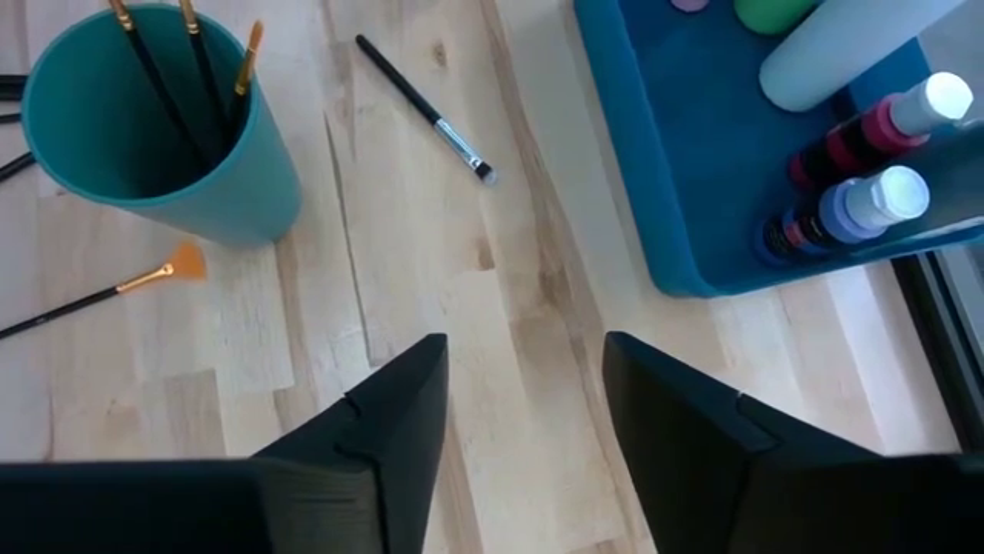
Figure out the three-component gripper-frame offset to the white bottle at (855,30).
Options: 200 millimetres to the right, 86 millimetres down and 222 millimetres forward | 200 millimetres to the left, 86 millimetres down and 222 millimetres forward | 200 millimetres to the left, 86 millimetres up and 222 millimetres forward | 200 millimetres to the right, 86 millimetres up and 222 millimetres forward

200 millimetres to the right, 86 millimetres up and 222 millimetres forward

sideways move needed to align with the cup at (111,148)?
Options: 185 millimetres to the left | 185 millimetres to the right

185 millimetres to the left

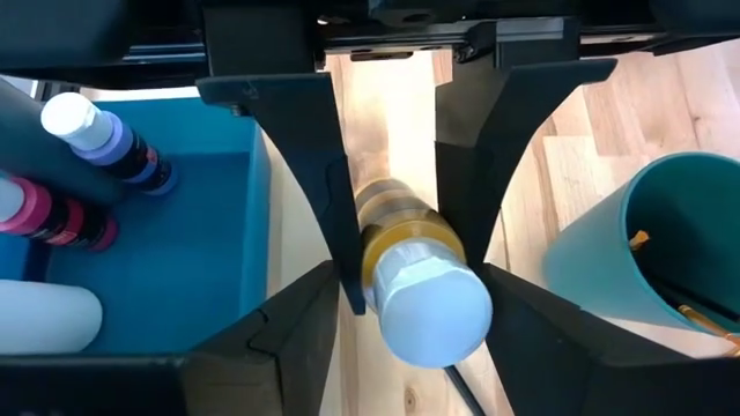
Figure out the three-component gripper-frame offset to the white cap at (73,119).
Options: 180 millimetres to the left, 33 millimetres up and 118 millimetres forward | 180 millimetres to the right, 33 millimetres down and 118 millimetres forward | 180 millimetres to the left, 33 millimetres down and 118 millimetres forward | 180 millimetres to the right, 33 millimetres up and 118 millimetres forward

180 millimetres to the left, 33 millimetres up and 118 millimetres forward

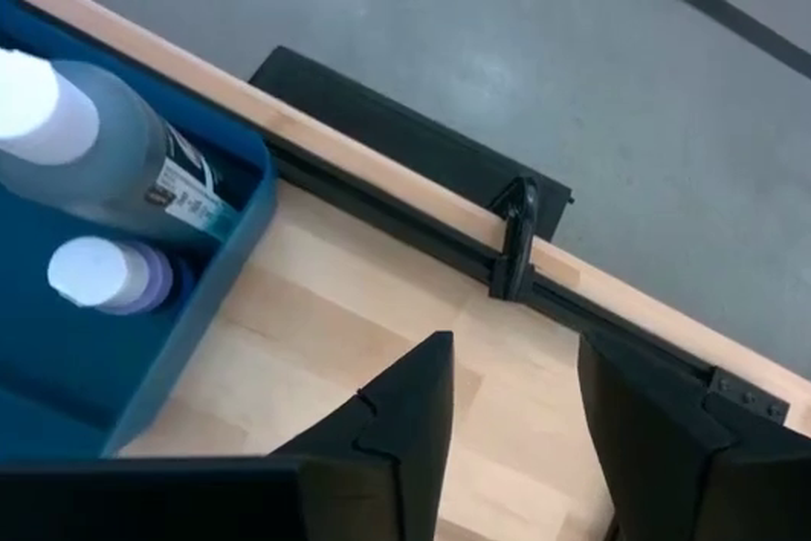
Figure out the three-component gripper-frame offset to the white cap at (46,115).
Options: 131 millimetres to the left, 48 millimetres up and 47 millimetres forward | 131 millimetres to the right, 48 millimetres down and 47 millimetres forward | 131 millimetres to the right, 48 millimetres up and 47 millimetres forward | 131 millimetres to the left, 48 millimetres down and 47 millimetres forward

131 millimetres to the left, 48 millimetres up and 47 millimetres forward

